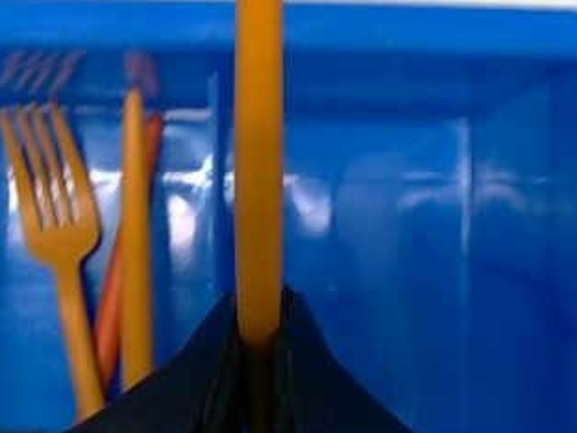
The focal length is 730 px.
Find the depth of the spot at pixel column 54, row 234. about 21.9 cm
Estimate the true distance between the spot at pixel column 330, row 287 and the spot at pixel column 54, row 234. about 8.6 cm
Can you see whether the spot at pixel column 561, row 250 or the spot at pixel column 330, row 287 is farther from the camera? the spot at pixel column 330, row 287
If I'm looking through this camera, how far away is the spot at pixel column 363, row 382? about 23.1 cm
Can you tell how far the spot at pixel column 348, row 6 is from the camera? about 15.4 cm
What's the camera's distance to the spot at pixel column 476, row 176? about 22.8 cm
Depth to the spot at pixel column 339, row 324, please. about 23.0 cm
